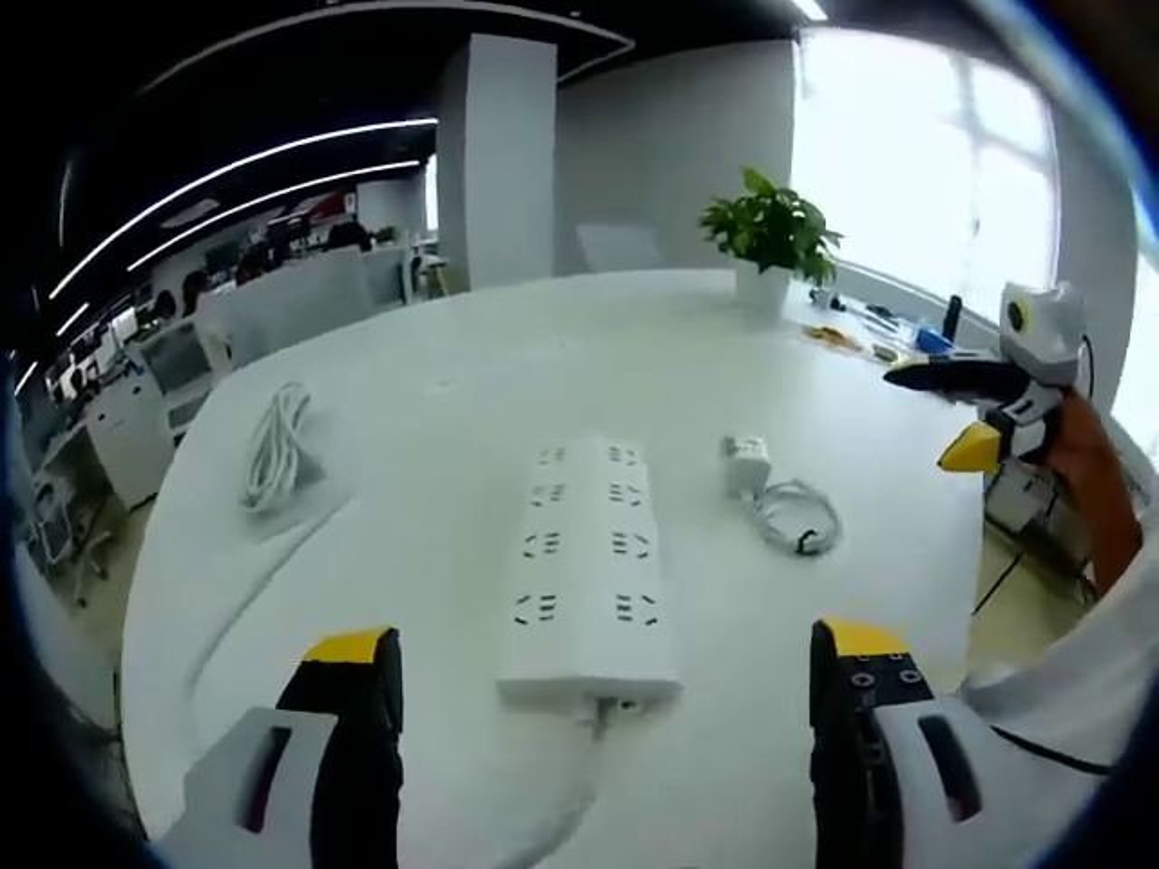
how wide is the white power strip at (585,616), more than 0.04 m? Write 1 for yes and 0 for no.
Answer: 1
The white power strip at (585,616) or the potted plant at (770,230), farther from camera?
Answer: potted plant
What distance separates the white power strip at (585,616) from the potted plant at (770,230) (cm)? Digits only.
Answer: 87.5
